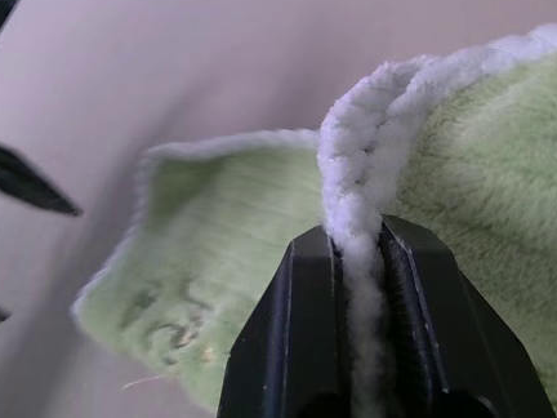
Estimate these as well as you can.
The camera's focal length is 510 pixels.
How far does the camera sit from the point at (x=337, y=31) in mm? 247 mm
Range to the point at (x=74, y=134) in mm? 373 mm
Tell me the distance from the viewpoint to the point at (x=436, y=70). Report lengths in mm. 113 mm
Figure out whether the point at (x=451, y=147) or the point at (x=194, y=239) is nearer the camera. the point at (x=451, y=147)
